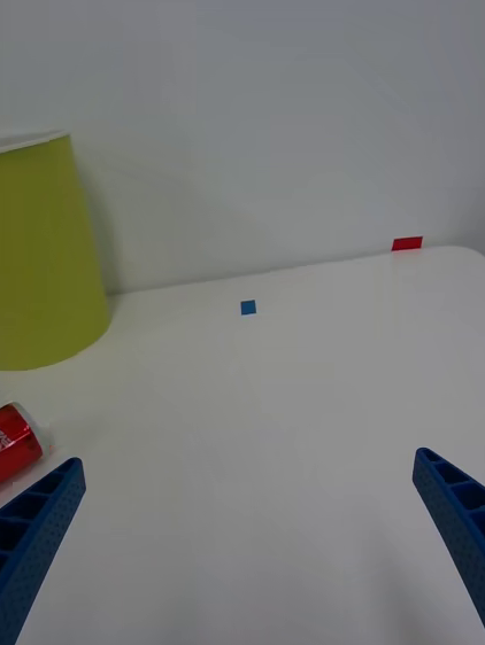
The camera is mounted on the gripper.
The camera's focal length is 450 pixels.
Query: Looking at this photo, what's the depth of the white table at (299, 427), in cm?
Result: 37.5 cm
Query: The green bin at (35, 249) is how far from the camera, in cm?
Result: 45.2 cm
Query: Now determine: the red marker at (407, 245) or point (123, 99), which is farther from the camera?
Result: The red marker at (407, 245)
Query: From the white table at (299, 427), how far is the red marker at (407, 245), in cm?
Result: 40.9 cm
